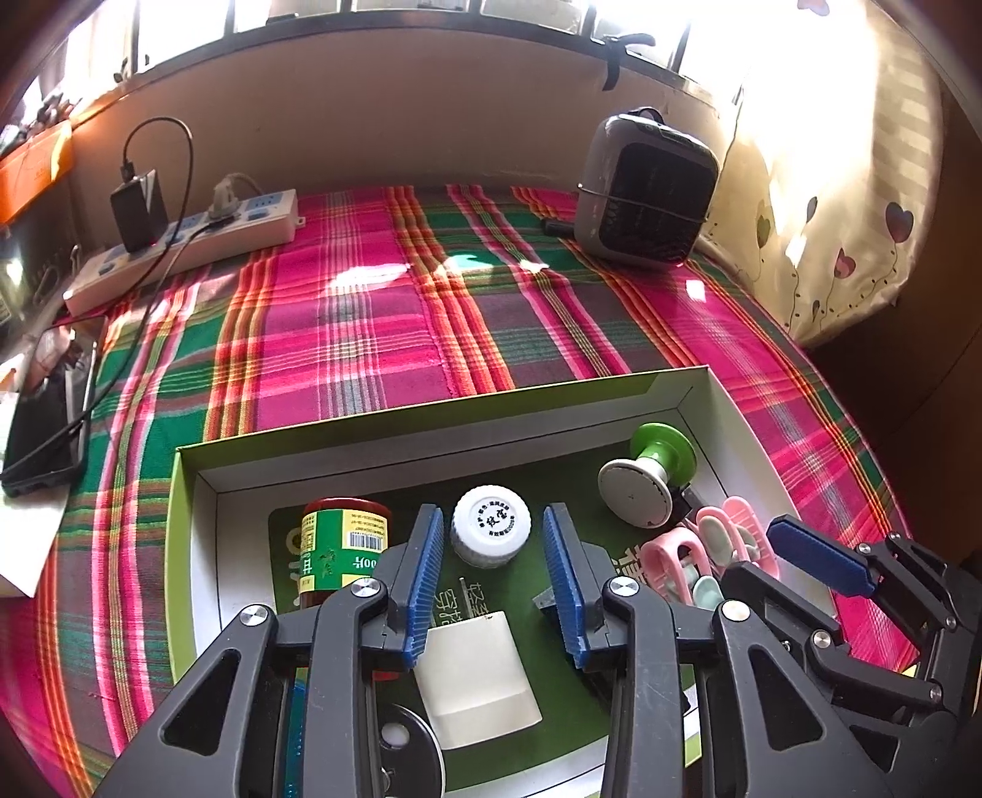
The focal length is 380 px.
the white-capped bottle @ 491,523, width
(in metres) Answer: 0.026 m
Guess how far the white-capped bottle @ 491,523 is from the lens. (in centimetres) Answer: Looks like 12.4 cm.
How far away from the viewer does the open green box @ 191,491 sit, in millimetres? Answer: Approximately 106 mm.
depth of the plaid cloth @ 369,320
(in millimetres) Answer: Somewhere near 206 mm.
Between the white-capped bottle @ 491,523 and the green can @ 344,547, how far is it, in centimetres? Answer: Around 4.9 cm, point to point.
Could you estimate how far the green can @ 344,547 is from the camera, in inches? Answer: 3.9 in.
